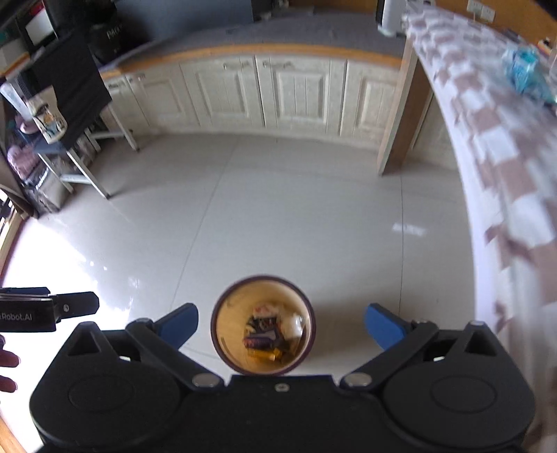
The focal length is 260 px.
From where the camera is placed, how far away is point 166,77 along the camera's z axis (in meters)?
0.909

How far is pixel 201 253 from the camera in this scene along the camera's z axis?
36.92 inches

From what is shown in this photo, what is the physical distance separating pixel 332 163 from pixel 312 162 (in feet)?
0.295

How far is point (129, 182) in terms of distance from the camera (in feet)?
3.745

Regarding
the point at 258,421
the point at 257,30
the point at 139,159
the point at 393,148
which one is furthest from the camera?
the point at 139,159

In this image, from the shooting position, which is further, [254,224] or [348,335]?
[254,224]

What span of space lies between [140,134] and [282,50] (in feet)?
3.415

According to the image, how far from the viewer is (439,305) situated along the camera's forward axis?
2.568 ft

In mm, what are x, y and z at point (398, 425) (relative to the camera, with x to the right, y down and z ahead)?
(23, 38, 40)

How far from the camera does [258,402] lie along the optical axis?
5.0 centimetres

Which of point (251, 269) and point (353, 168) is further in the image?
point (353, 168)

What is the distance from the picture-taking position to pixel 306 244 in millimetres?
924

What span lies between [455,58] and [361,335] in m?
0.774

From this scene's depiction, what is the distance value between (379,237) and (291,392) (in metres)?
0.933

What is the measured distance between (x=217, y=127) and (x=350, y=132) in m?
0.643

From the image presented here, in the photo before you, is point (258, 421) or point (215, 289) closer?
point (258, 421)

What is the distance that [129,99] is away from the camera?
3.402 feet

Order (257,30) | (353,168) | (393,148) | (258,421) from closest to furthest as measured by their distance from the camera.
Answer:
(258,421) < (257,30) < (393,148) < (353,168)

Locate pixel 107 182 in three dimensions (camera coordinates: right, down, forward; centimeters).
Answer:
(-97.4, -32.5, 116.4)

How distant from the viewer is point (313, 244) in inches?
36.30

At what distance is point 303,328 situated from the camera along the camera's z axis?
0.658 metres

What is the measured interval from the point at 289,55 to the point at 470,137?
0.823m

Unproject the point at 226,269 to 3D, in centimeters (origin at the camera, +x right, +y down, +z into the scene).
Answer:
(-20.4, 9.8, 90.2)
